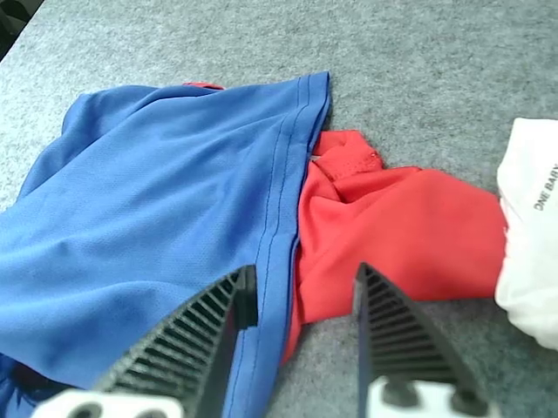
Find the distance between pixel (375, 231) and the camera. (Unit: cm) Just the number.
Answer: 17.3
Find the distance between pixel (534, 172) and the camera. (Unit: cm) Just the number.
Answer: 17.1
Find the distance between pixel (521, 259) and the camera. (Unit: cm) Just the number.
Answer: 15.9
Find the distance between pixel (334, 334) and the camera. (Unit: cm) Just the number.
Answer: 18.7
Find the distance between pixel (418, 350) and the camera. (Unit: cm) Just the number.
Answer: 8.7
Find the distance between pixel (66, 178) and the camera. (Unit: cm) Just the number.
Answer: 23.9
